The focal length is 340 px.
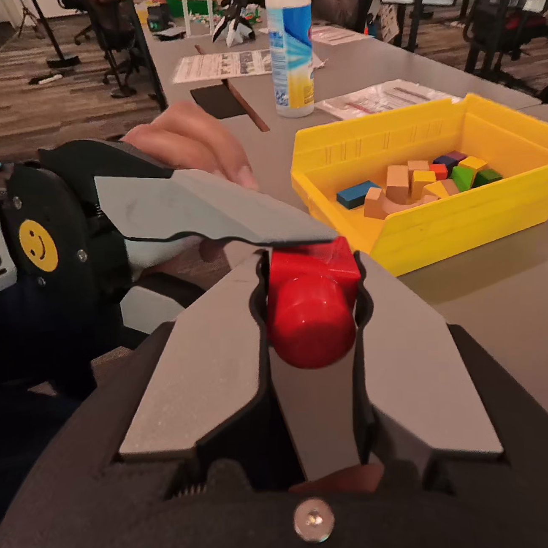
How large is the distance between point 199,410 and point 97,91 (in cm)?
448.2

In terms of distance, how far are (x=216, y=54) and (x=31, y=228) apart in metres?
1.275

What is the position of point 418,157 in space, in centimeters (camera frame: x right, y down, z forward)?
(22.8, -18.1, 51.3)

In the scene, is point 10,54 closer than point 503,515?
No

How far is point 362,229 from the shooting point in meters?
0.442

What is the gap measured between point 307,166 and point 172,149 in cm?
32.0

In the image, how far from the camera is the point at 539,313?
1.035 ft

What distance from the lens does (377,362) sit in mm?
78

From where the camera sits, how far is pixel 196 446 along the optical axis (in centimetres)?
6.4

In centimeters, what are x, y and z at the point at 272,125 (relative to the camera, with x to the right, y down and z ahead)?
(0.4, -31.2, 73.5)

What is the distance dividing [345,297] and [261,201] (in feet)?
0.151

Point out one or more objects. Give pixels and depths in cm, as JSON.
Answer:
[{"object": "red block", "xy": [313, 301], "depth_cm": 10.1}]

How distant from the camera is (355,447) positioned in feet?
0.833

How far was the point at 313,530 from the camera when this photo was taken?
0.051 meters

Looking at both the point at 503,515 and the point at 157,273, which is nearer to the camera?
the point at 503,515

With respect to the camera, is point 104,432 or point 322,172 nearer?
point 104,432

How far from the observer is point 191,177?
5.17 inches

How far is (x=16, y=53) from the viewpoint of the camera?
17.168ft
